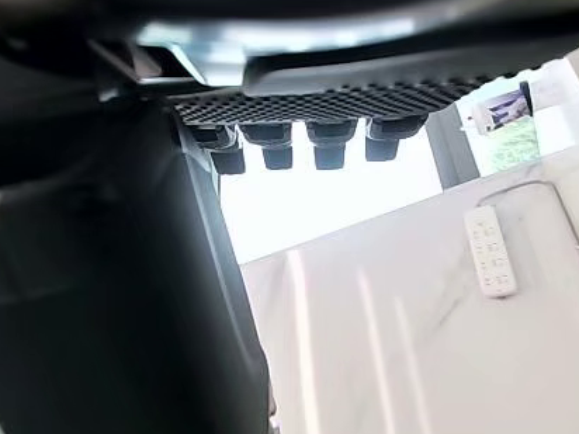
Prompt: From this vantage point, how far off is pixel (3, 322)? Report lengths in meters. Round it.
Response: 0.05 meters

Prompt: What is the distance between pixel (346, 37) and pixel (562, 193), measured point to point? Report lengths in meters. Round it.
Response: 1.07 meters

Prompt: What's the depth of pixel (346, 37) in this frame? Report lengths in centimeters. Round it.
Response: 5 centimeters

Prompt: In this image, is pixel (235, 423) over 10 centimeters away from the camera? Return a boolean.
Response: false

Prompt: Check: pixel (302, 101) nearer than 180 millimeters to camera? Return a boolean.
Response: true

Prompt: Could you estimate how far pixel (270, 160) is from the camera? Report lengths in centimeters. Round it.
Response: 14 centimeters

